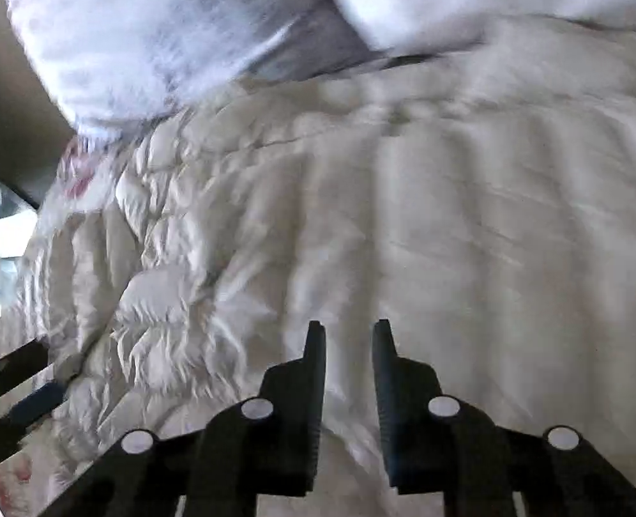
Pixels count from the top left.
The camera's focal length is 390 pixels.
The distance separating the surface at [241, 96] and the surface at [294, 291] is roughly 0.165 metres.
Looking through the camera, the surface at [329, 278] is about 0.213 metres away.
Relative to the camera, the surface at [241, 96] sits at a depth of 0.283 metres.
The surface at [371, 277] appears at a camera distance of 0.204 metres.
